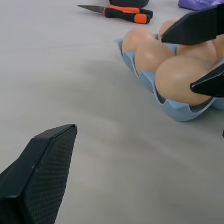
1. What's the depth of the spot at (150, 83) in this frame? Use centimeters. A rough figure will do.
19 cm
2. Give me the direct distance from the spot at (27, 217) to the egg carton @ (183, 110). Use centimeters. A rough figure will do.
13 cm
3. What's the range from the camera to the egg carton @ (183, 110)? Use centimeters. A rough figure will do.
16 cm
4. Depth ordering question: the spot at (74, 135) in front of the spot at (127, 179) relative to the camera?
Yes
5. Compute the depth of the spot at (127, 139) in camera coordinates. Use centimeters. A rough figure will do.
17 cm
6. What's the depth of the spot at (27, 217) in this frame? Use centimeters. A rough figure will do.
6 cm
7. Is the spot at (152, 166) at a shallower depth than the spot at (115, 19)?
Yes
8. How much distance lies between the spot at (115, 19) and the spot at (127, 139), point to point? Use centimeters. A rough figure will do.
34 cm
